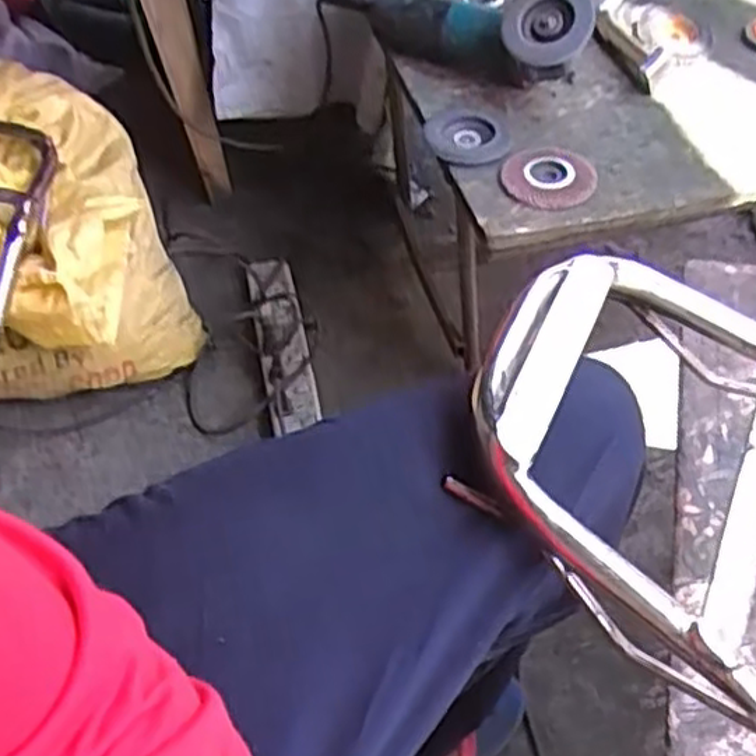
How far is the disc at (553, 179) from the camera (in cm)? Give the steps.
Opposite edges: (498, 179), (597, 179)
Real span ≈ 10.0 cm
Span in the image = 597 − 498 = 99 px
Focal length ≈ 880 px
Depth = focal length × real span ÷ span in the image = 880 × 10.0 ÷ 99 = 88.9 cm
